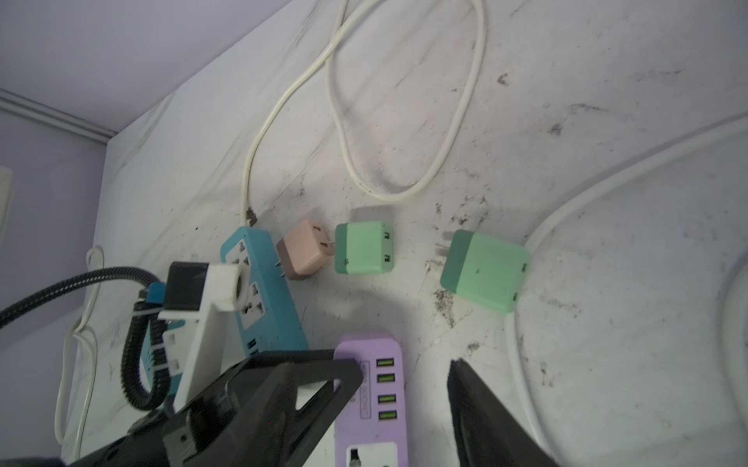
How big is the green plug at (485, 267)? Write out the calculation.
Physical span ~ 4.0 cm
Edge pixels: (475, 301), (494, 238)
Span in pixels = sqrt((494 - 475)**2 + (301 - 238)**2) = 66 px
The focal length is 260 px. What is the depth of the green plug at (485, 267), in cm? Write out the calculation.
Distance from the camera = focal length * physical span / span in pixels = 260 * 4.0 / 66 = 15.8 cm
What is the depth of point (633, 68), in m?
0.171
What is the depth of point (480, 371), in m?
0.186
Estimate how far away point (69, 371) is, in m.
0.520
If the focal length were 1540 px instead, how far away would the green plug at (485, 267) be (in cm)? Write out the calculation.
Distance from the camera = focal length * physical span / span in pixels = 1540 * 4.0 / 66 = 93.3 cm
